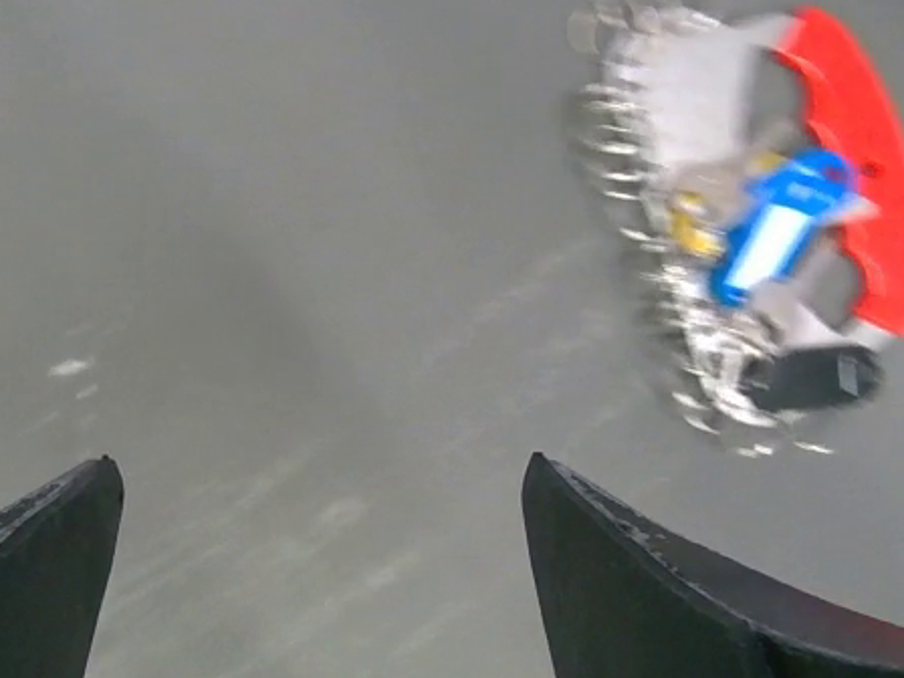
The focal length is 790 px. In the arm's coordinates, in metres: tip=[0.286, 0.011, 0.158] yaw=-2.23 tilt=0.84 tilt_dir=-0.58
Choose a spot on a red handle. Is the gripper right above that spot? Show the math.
Red handle: pixel (854, 120)
Spot straight below the gripper: (360, 408)
Error right in the picture ≈ 0.173 m
Error up in the picture ≈ 0.104 m
Picture right, in the arm's axes = (cos(yaw), sin(yaw)) = (cos(-2.23), sin(-2.23)) = (-0.612, -0.790)
Picture up, in the arm's axes = (-sin(yaw), cos(yaw)) = (0.790, -0.612)
Move = error right × picture right + error up × picture up = 0.173 × (-0.612, -0.790) + 0.104 × (0.790, -0.612) = (-0.024, -0.200) m
New position = tip + move = (0.286, 0.011) + (-0.024, -0.200) = (0.262, -0.189) m
Length of the move = √((-0.024)² + (-0.200)²) = 0.201 m
Lined up (within 0.02 m)? 0.201 ≥ 0.02, so no
